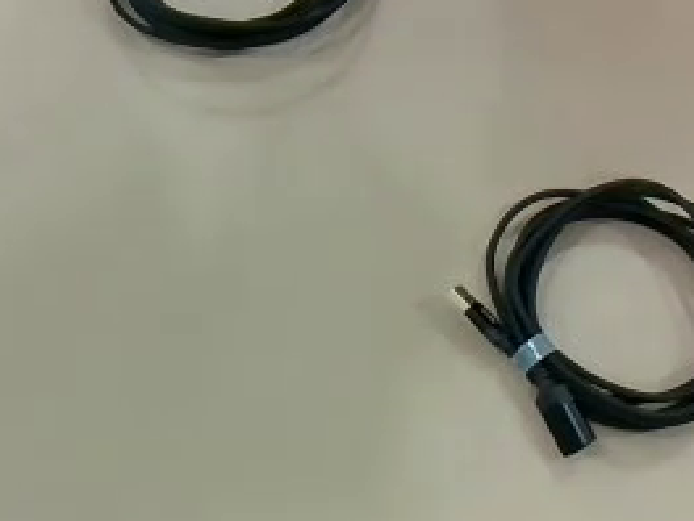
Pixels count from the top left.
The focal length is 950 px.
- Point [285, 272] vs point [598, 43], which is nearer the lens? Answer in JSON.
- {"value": "point [285, 272]"}
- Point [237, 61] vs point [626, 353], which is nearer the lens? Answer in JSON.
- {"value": "point [626, 353]"}
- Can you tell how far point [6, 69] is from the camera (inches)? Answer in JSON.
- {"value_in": 20.5}
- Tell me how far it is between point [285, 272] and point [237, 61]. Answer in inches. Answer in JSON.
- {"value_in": 5.4}
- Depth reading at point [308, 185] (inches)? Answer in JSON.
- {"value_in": 19.3}
